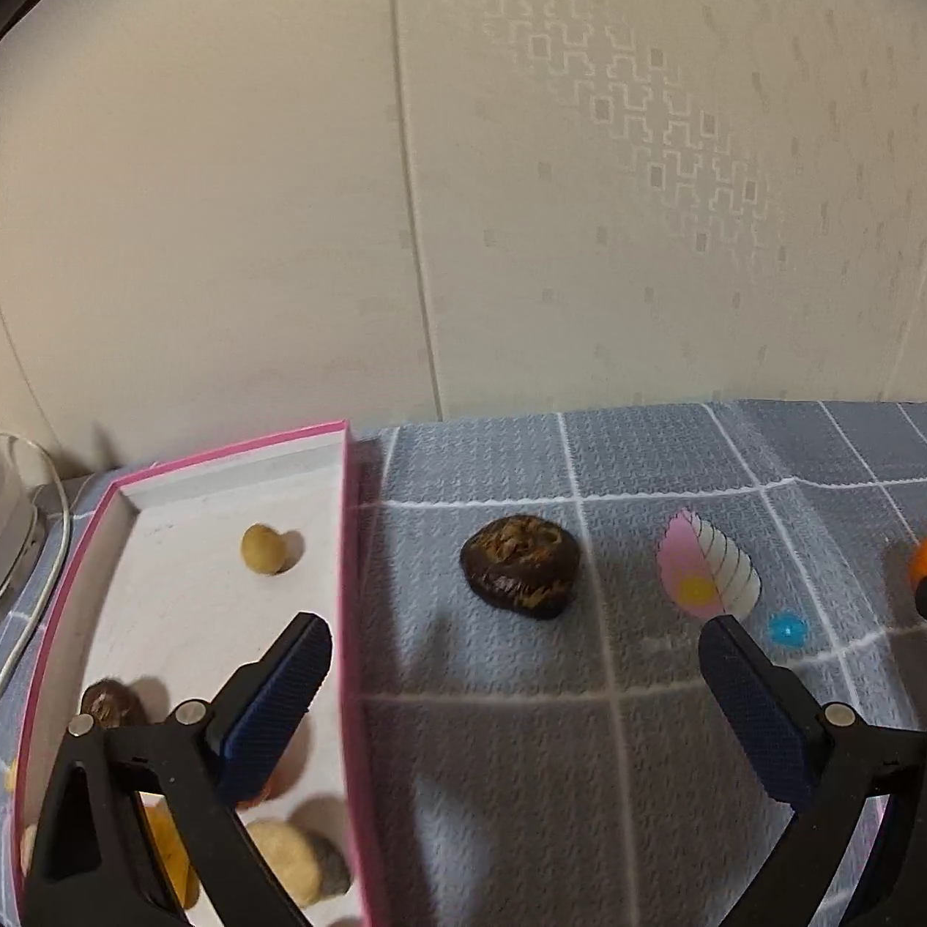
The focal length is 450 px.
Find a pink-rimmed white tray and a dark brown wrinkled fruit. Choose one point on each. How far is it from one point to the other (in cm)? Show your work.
Pink-rimmed white tray: pixel (161, 608), depth ≈ 17.7 cm
Dark brown wrinkled fruit: pixel (519, 561), depth ≈ 16.8 cm
Difference across the image ≈ 19.1 cm
Depth difference = 17.7 - 16.8 = 0.9 cm
Total distance = √(difference across the image² + depth difference²) = √(19.1² + 0.9²) = 19.1 cm
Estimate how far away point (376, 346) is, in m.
0.26
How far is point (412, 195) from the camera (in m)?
0.20
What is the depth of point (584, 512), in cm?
22.1
